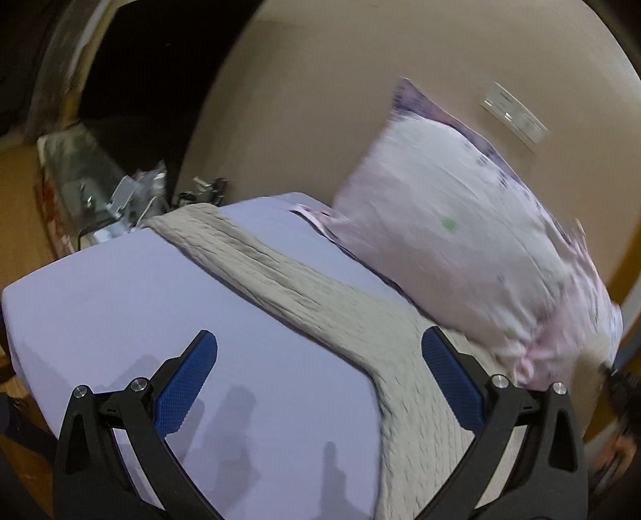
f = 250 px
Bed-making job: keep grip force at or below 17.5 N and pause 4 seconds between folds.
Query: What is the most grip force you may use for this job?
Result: I may use at most 17.5 N of grip force.
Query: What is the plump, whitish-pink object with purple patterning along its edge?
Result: It is a pillow in a patterned pillowcase.
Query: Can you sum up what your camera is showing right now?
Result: Two black gripper fingers with blue pads are above a bed with a pale purple sheet, a cream knitted textile laid across it, and a pillow near a beige wall.
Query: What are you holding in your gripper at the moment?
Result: I don't appear to be holding anything; my gripper is open and empty.
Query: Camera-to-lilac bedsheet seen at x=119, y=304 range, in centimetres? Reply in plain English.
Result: Roughly 13.9 cm from the viewpoint.
